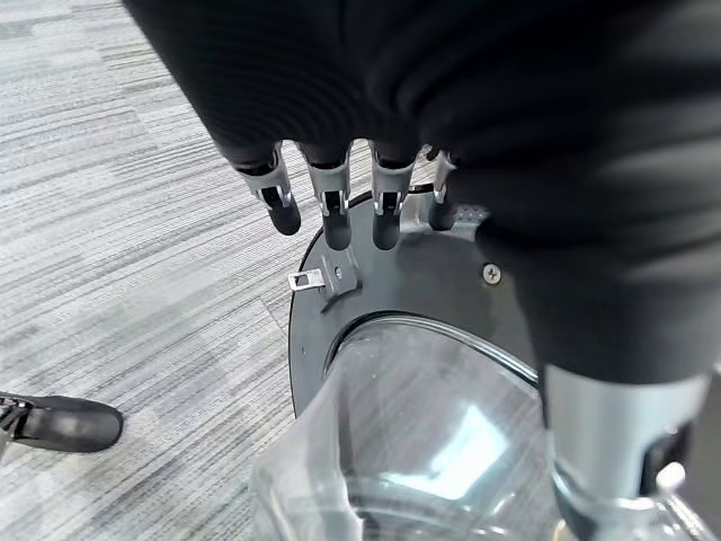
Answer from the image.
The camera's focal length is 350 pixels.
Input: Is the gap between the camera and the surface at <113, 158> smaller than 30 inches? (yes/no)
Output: Yes.
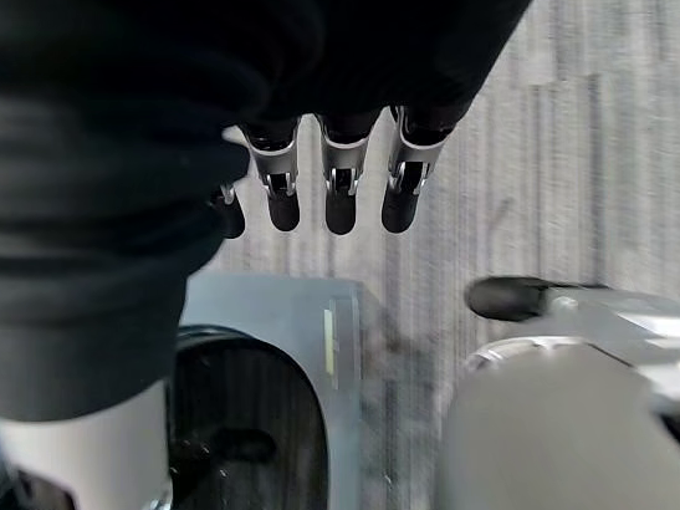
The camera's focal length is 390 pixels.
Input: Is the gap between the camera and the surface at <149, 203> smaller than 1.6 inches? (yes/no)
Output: No.
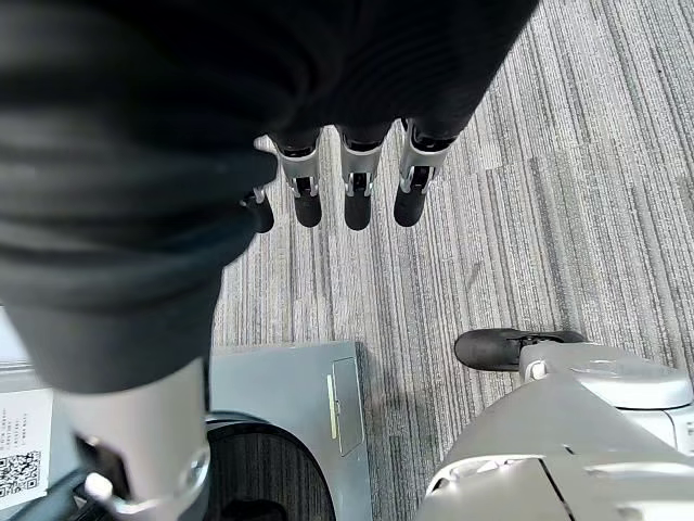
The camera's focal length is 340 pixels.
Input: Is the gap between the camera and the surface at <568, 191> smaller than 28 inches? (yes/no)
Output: Yes.
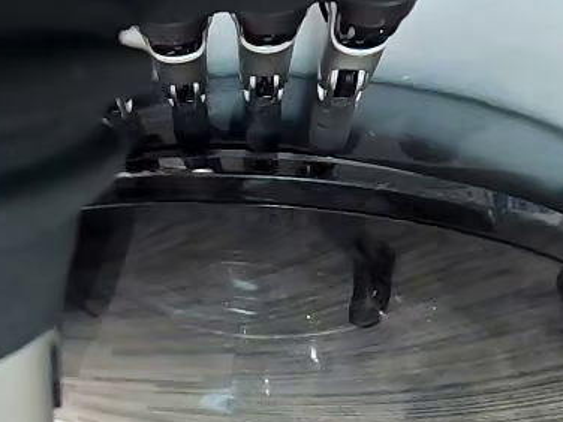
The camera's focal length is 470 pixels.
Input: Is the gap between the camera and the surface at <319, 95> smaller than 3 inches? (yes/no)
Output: No.
